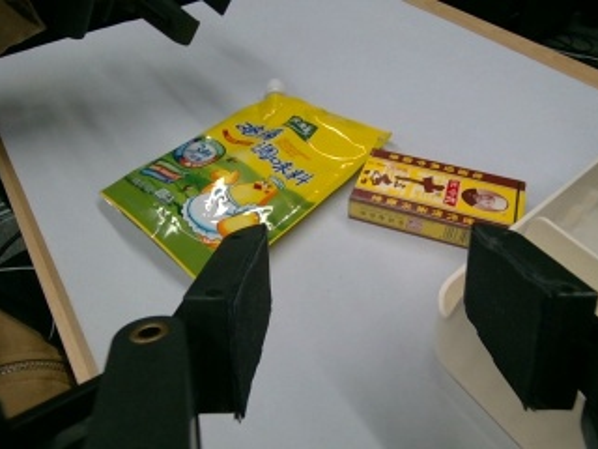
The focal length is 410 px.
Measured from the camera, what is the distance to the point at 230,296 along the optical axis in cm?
7.2

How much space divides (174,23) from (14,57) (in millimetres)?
312

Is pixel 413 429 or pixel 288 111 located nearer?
pixel 413 429

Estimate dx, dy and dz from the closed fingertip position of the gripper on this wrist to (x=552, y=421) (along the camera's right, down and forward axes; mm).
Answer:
(84, 73, 44)

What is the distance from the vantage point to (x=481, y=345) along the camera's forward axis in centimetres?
17.3

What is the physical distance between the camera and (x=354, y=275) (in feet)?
0.909

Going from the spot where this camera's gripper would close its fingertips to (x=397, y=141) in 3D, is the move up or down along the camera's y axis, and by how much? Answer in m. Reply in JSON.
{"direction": "up", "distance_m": 0.082}

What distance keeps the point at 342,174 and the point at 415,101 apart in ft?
0.459

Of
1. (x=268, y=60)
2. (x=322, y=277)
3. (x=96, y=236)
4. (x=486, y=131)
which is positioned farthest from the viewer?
(x=268, y=60)

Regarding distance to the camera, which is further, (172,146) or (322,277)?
(172,146)

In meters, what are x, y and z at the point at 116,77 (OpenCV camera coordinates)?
(-0.199, -0.162, 0.464)

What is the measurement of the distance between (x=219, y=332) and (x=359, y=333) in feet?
0.632

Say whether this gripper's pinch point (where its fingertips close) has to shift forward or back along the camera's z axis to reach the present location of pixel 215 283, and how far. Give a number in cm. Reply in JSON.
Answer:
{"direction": "back", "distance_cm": 3.5}

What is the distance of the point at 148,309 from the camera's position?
274 millimetres

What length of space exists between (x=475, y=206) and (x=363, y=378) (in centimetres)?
14.1

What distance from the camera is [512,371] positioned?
0.249ft

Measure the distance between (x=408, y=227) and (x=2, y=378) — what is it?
11.12 inches

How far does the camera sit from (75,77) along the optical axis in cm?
47.1

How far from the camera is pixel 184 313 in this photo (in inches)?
2.83

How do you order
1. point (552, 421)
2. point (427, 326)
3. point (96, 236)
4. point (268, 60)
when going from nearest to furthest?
point (552, 421) → point (427, 326) → point (96, 236) → point (268, 60)

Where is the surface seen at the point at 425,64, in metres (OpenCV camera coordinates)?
(0.142, -0.180, 0.445)

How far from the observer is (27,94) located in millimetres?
455

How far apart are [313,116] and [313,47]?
0.157 m

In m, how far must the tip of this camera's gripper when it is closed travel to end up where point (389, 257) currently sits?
0.181

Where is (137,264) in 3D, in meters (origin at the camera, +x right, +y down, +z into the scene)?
(-0.114, 0.029, 0.299)

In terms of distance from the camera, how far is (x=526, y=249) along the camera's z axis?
0.264ft

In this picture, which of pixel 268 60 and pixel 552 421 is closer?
pixel 552 421
